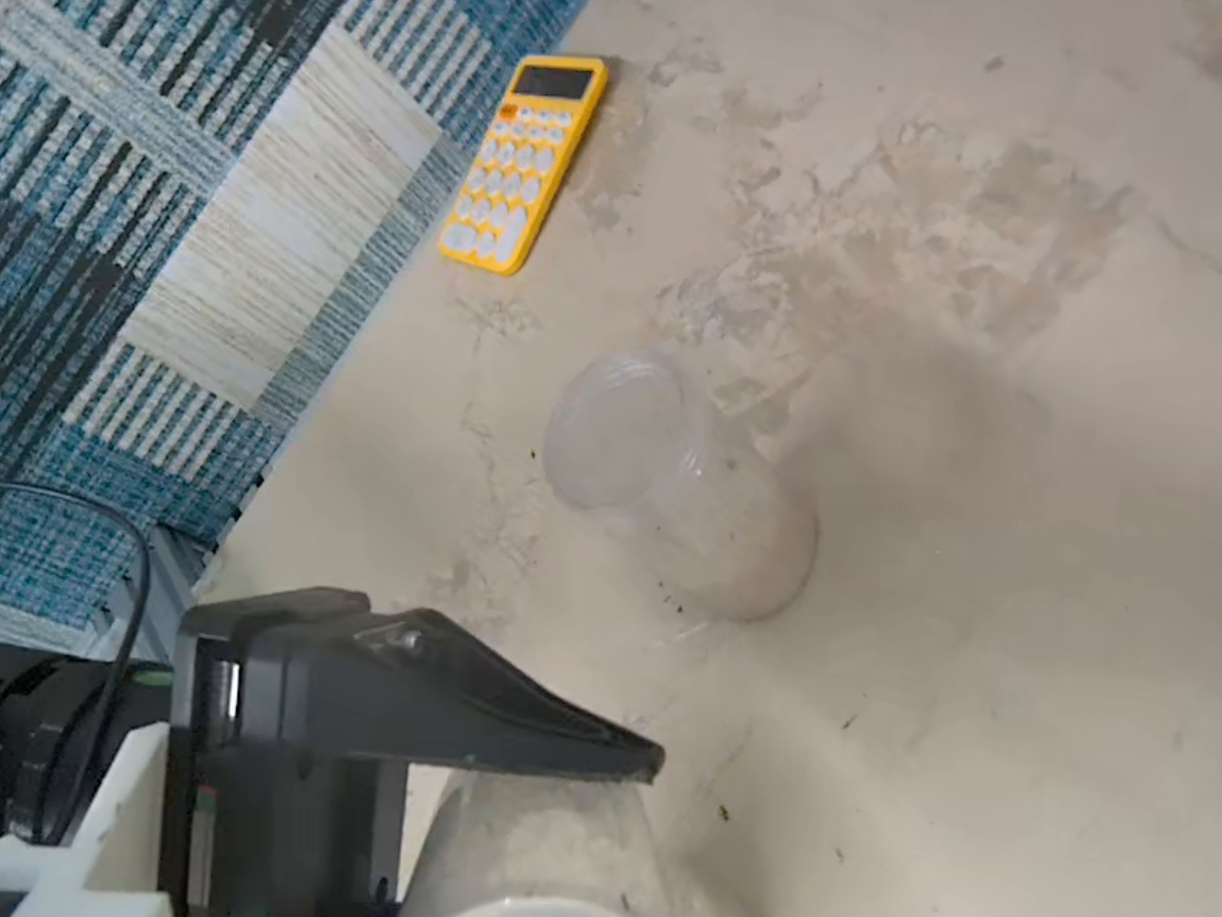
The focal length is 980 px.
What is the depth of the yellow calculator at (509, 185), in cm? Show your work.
True span ≈ 14.1 cm
Opposite edges: (473, 264), (569, 56)
Apparent span = √((569 - 473)² + (264 - 56)²) = 229 px
Depth = focal length · true span / apparent span = 980 · 14.1 / 229 = 60.3 cm
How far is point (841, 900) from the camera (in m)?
0.383
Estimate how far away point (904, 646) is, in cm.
40.2
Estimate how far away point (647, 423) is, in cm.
35.6
